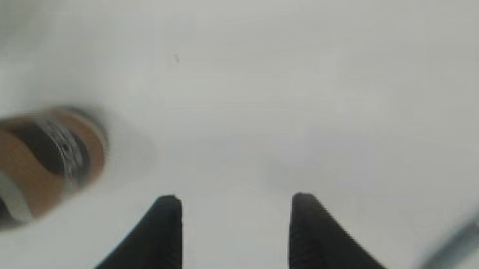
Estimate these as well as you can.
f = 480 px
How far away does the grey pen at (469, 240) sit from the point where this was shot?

28.8 centimetres

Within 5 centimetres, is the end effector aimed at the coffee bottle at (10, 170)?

no

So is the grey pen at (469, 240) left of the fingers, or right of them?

right

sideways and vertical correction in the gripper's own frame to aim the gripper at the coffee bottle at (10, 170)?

left 9.8 centimetres; down 3.0 centimetres

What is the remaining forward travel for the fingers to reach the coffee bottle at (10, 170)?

8.4 centimetres

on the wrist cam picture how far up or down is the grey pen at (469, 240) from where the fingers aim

down 10.7 centimetres

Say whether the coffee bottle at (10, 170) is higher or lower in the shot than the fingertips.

higher

